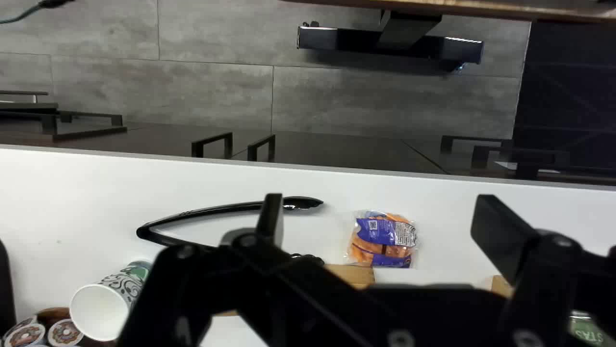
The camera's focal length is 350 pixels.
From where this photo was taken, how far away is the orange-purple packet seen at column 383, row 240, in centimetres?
About 54.3 centimetres.
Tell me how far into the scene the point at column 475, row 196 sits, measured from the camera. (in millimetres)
About 525 millimetres.
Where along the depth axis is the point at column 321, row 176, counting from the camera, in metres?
About 0.545 metres.
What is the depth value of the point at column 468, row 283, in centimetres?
About 54.1 centimetres.
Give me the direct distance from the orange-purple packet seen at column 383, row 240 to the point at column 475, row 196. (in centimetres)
About 15.1 centimetres.
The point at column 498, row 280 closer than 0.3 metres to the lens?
No.
